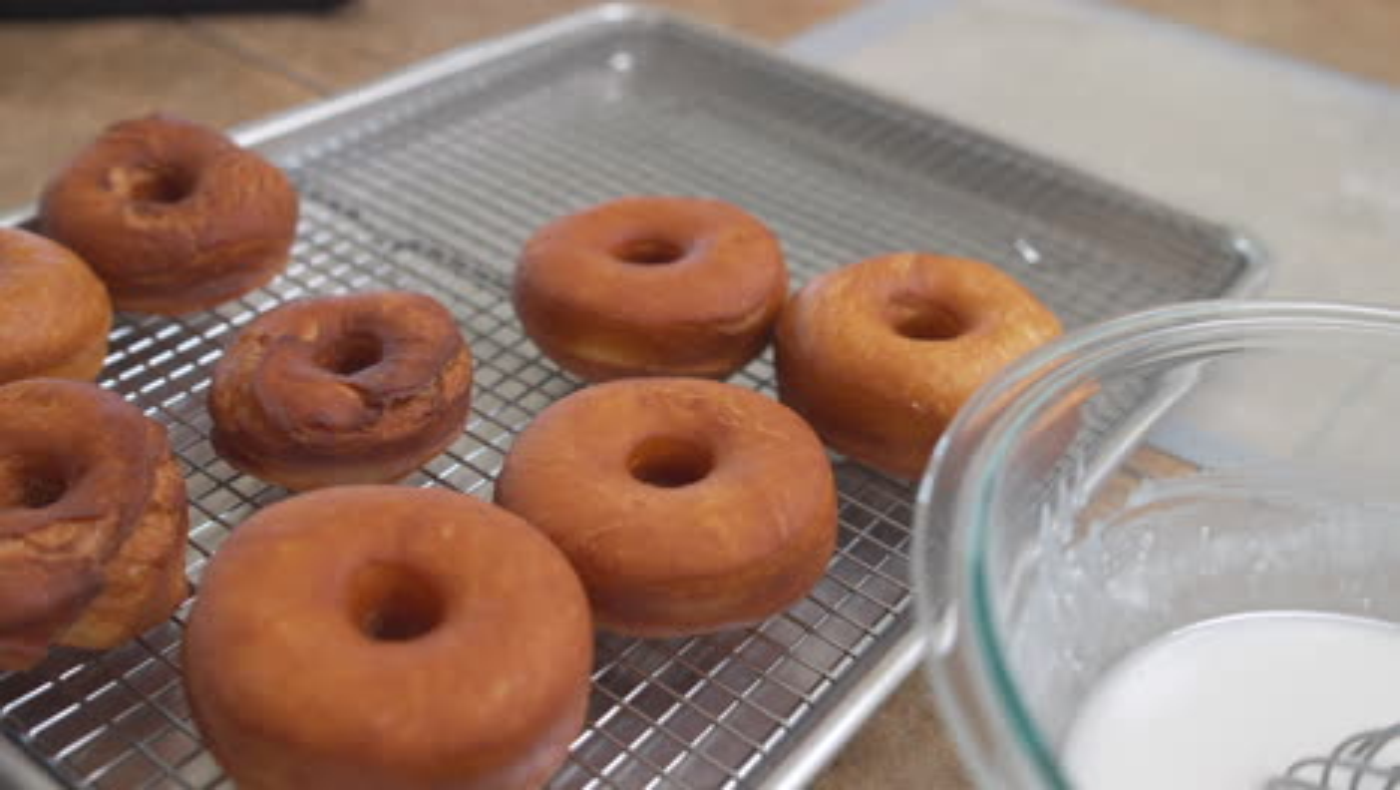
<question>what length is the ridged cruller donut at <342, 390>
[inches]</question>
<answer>3.0 in.</answer>
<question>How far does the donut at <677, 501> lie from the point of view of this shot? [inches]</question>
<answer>22.4 in.</answer>
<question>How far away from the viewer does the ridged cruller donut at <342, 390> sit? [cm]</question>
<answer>60.0 cm.</answer>
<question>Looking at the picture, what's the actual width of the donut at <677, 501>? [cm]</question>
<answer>9.1 cm.</answer>
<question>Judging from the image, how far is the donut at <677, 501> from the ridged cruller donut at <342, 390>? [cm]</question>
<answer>10.4 cm.</answer>
